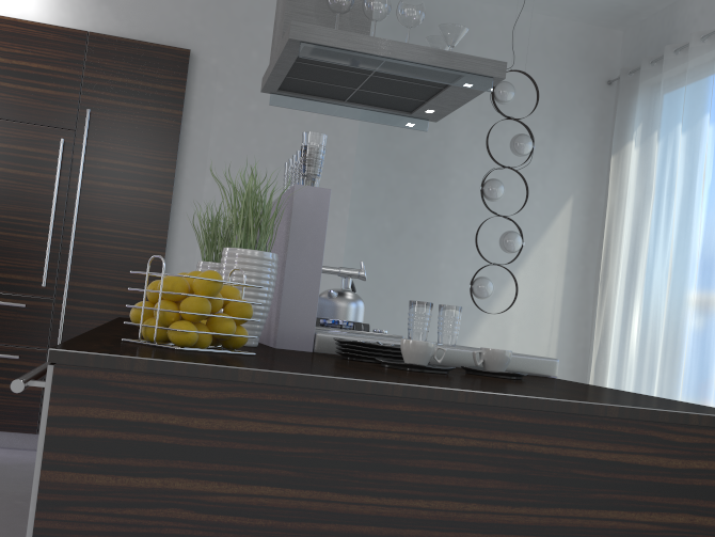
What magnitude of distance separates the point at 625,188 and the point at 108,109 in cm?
371

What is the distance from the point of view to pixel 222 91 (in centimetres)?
594

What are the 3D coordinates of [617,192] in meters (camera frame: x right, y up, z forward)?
(1.95, 0.57, 7.05)

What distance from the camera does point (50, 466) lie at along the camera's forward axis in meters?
1.38

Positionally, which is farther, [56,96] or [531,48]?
[531,48]

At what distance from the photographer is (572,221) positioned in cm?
734

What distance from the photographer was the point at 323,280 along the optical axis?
6.03 metres

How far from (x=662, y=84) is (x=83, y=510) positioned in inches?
235

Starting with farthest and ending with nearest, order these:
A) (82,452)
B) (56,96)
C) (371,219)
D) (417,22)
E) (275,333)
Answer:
1. (371,219)
2. (56,96)
3. (417,22)
4. (275,333)
5. (82,452)

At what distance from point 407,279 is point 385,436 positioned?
5568 millimetres

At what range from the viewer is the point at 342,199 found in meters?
6.08

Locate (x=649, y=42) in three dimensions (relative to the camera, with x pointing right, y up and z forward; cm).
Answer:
(218, 169, 704)

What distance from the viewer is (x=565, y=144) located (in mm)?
7353

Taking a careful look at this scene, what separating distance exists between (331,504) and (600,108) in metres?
6.48

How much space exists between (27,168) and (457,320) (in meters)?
3.68

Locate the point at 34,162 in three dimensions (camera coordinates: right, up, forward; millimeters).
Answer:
(-1886, 616, 5629)

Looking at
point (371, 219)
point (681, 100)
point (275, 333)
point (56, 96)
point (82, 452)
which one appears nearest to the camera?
point (82, 452)

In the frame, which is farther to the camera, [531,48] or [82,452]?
[531,48]

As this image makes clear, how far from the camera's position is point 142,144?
5.76m

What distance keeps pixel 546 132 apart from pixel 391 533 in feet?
20.3

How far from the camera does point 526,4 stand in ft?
23.6

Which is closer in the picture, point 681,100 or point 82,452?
point 82,452

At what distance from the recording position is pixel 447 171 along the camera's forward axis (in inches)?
281
